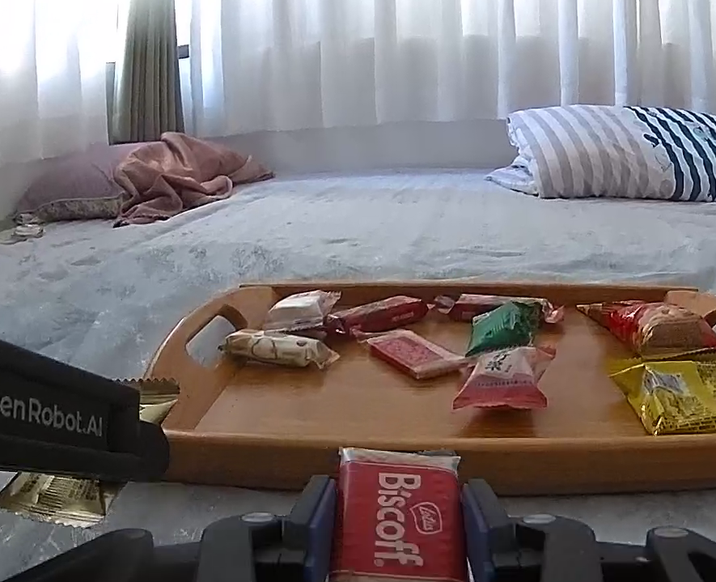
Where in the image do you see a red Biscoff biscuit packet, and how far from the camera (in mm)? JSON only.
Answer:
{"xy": [400, 525], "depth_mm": 123}

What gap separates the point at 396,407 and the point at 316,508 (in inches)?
8.22

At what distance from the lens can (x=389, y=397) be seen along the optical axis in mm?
328

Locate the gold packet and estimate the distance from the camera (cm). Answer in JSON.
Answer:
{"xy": [56, 497], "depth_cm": 15.1}

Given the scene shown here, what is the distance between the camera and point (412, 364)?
35.0 cm

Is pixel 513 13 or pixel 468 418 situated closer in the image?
pixel 468 418

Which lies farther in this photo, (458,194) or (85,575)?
(458,194)

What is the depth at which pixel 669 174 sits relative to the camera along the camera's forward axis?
117.4 centimetres

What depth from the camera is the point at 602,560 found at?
81 millimetres

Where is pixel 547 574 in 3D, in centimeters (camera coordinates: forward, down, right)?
(7.4, 3.9, 2.6)

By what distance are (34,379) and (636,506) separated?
0.746 feet

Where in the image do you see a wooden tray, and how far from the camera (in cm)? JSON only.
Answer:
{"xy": [489, 456], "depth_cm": 23.5}

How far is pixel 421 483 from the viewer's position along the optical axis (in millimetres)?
133

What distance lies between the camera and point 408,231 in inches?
32.34

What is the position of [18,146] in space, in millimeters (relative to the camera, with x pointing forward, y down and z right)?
(1223, -349, -793)

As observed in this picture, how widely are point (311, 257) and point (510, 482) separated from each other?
1.300ft

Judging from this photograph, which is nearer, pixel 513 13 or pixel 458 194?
pixel 458 194

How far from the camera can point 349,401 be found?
0.325 metres

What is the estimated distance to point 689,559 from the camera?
0.238 feet

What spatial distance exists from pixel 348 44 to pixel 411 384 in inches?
61.74
